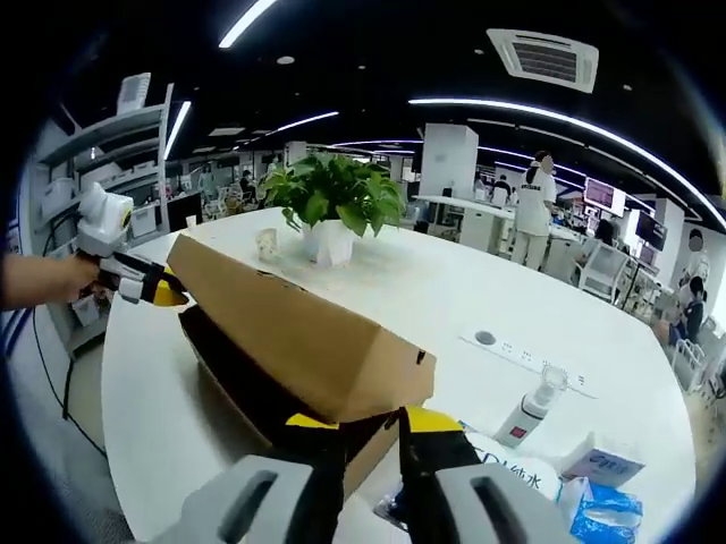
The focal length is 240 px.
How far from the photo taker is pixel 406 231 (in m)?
1.069

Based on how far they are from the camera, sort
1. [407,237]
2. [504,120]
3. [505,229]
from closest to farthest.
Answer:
1. [407,237]
2. [505,229]
3. [504,120]

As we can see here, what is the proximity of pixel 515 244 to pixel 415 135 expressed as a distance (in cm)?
445.0

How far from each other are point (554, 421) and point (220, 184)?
737.5 cm

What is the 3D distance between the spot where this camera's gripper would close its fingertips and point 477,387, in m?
0.227

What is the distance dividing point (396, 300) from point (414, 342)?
134 millimetres

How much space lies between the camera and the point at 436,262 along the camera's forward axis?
72.7cm

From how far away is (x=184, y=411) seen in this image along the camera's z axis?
20.5 centimetres

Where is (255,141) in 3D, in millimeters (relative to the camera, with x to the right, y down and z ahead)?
(-3382, -4396, 5246)

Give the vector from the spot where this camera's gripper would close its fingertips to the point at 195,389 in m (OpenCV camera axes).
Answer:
(-0.253, 0.075, 0.113)

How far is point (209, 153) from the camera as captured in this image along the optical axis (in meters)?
4.647

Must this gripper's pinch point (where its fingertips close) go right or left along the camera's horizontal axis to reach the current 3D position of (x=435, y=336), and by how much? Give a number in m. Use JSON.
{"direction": "right", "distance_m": 0.094}

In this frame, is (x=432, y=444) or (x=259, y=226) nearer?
(x=432, y=444)

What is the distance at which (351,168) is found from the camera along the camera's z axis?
1.701 ft

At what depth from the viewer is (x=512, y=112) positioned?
300.9 cm

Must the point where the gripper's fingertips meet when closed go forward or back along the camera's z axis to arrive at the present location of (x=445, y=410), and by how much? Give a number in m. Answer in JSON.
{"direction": "forward", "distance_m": 0.134}

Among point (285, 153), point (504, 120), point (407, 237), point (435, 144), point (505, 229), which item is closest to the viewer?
point (407, 237)

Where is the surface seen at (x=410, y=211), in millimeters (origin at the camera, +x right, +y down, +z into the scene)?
(585, -1309, 3625)

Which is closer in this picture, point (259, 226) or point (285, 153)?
point (259, 226)

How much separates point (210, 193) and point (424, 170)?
223.00 inches

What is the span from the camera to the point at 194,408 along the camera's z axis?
0.214m

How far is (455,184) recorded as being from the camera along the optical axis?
4790 mm

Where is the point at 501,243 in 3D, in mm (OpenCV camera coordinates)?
(1906, -748, 3133)

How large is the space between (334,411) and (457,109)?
543.2 cm

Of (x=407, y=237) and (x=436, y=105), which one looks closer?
(x=407, y=237)

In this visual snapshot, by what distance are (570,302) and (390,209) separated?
2.004 feet

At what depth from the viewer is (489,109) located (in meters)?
3.186
